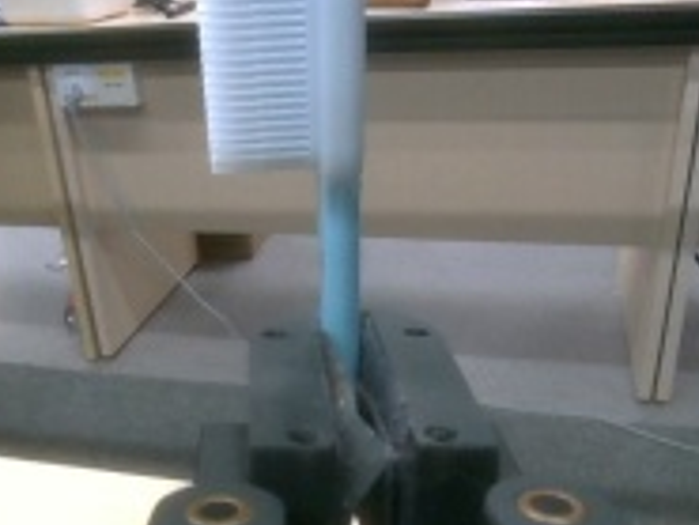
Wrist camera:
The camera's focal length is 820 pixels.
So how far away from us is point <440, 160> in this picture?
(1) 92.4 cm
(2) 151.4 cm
(2) 151.4 cm
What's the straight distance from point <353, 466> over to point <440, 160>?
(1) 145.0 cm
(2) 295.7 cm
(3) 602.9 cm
(1) 145.0 cm
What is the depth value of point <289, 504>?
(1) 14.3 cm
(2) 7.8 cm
(2) 7.8 cm
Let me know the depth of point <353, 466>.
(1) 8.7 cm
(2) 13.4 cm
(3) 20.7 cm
(1) 8.7 cm
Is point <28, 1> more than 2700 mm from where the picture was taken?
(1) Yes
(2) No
(2) No
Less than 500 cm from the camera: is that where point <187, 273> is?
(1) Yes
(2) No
(1) Yes
